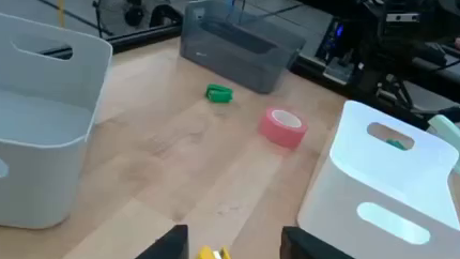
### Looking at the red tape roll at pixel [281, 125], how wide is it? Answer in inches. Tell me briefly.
2.3 inches

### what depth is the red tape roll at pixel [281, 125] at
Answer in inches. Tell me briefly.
It's roughly 17.6 inches from the lens.

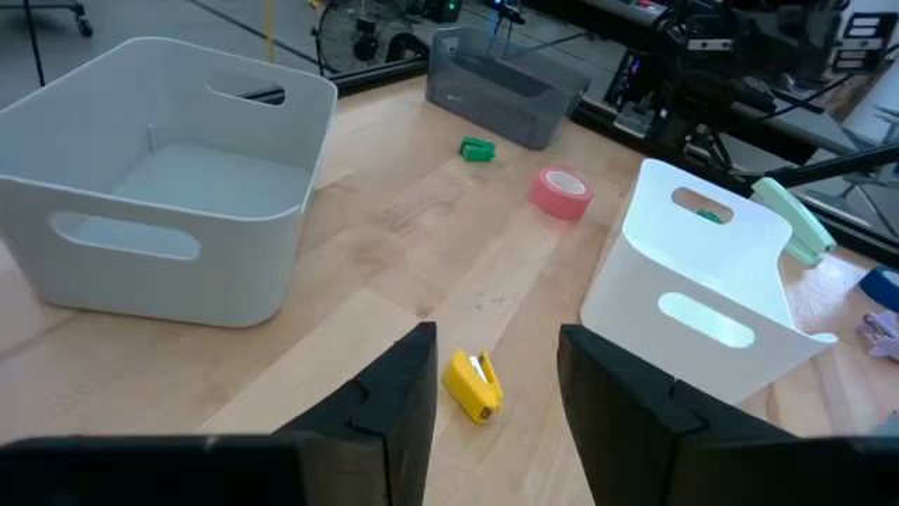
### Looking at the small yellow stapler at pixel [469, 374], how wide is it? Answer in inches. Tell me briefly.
1.1 inches

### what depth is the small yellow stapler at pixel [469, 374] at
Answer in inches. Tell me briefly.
It's roughly 9.9 inches from the lens.

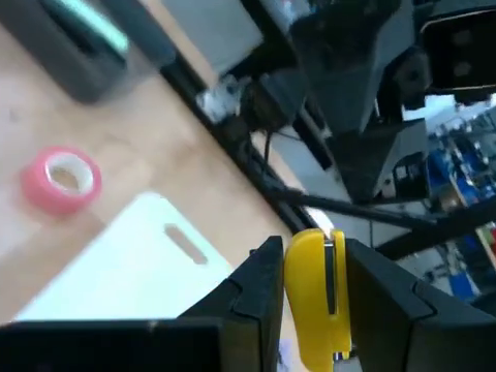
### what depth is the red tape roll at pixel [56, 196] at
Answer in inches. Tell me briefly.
It's roughly 11.8 inches from the lens.

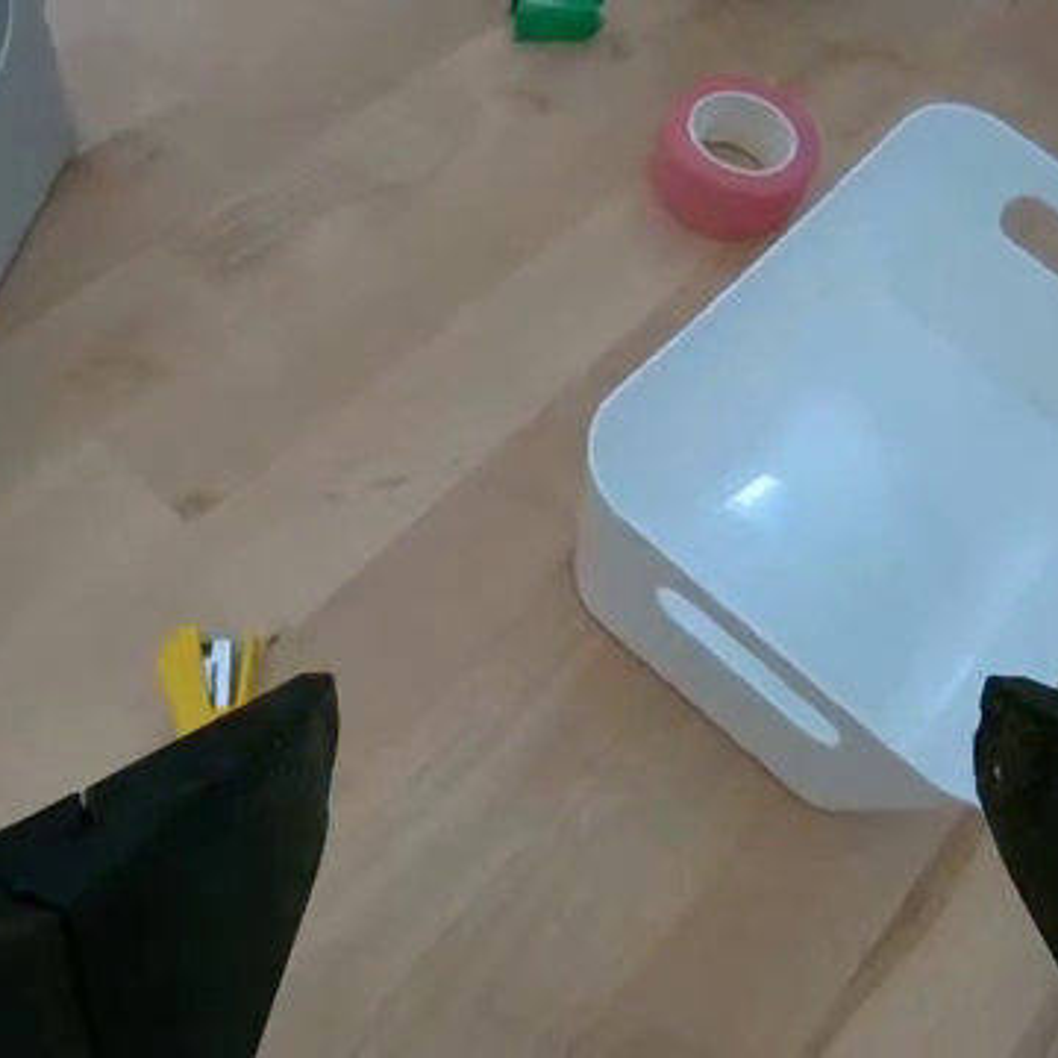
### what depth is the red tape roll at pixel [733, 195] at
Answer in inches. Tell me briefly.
It's roughly 13.9 inches from the lens.

